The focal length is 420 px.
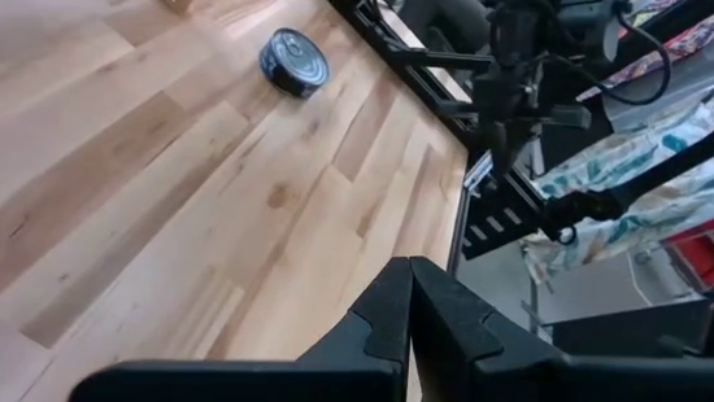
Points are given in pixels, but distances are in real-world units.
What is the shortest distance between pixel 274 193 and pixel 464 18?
1.957 metres

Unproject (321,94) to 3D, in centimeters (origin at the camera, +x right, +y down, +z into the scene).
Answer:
(-4.8, -14.7, 58.1)

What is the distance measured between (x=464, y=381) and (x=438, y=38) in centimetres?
236.3

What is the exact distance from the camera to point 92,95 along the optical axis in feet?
1.202

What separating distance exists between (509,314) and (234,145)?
223.4 centimetres

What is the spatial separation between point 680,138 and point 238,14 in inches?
119.04

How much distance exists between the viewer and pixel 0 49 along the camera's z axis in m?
0.334

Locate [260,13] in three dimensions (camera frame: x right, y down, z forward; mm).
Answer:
(-130, -253, 572)

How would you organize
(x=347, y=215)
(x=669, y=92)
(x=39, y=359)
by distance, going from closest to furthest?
(x=39, y=359) < (x=347, y=215) < (x=669, y=92)

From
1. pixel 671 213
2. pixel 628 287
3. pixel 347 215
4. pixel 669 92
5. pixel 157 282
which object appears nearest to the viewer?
pixel 157 282

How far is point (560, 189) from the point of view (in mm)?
3164

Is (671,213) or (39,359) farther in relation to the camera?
(671,213)

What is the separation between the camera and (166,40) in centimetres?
44.5

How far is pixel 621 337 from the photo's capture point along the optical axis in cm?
206.9

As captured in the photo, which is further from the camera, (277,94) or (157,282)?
(277,94)

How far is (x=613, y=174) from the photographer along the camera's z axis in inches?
112.30

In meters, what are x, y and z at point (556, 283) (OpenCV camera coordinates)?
(1.397, 0.577, 2.875)

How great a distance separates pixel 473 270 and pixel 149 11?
2.077m

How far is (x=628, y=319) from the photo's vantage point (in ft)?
6.937

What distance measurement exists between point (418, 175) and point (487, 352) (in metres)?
0.600

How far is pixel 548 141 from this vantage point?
3.530m

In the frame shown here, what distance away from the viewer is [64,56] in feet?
1.196

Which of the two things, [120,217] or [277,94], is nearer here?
[120,217]
